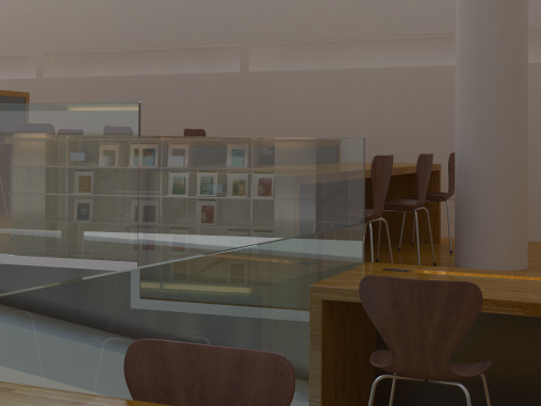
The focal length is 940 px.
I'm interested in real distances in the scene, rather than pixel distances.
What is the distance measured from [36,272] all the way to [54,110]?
914 millimetres

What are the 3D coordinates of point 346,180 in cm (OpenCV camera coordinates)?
(33, -10, 420)

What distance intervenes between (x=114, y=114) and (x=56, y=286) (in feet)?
7.65

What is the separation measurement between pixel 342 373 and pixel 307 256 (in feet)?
1.57

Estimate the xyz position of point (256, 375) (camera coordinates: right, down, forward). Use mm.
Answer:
(-31, 349, 1948)

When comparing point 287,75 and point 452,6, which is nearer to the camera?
point 452,6

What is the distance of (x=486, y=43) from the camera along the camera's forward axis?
5682 mm

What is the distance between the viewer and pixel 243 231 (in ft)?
14.3

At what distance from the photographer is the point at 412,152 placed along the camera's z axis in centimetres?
781

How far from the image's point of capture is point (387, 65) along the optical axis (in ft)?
26.5

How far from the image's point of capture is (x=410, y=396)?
162 inches

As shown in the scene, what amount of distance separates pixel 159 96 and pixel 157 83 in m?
0.12

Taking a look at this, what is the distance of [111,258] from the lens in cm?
457

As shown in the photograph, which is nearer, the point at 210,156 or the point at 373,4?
the point at 210,156

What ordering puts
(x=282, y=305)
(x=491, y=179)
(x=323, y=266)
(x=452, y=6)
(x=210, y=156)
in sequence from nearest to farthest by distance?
1. (x=282, y=305)
2. (x=323, y=266)
3. (x=210, y=156)
4. (x=491, y=179)
5. (x=452, y=6)

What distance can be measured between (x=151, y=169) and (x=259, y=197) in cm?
55

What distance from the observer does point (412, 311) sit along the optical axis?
305 centimetres

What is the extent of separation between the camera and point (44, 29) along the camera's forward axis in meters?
9.08

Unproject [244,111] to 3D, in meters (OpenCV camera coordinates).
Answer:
(-0.23, -0.81, 8.34)

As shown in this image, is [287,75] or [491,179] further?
[287,75]

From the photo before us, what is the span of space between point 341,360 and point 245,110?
487 cm

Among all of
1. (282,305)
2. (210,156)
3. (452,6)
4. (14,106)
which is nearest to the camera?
(282,305)

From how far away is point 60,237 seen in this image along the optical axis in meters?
4.64
